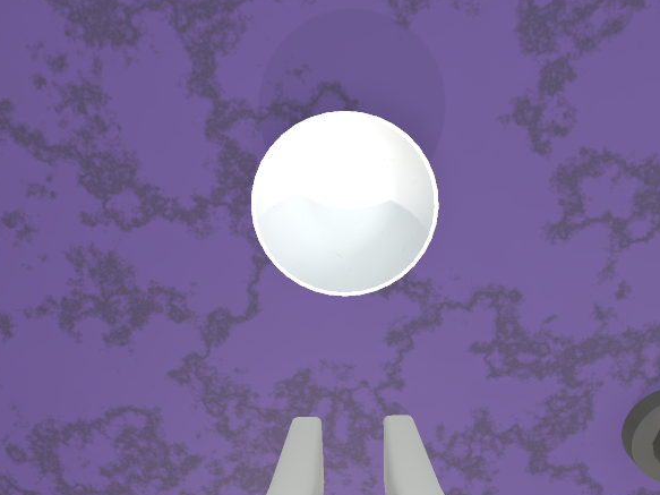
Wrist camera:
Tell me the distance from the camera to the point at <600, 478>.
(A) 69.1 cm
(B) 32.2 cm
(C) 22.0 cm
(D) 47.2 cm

(D)

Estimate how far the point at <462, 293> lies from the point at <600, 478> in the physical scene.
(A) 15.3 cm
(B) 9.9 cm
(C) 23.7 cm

(C)

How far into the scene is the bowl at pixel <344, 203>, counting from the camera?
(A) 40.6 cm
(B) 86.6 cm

(A)

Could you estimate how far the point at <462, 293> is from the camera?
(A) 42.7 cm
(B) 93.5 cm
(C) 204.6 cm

(A)

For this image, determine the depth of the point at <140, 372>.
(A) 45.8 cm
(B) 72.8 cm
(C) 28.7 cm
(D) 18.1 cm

(A)

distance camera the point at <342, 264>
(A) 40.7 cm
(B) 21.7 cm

(A)

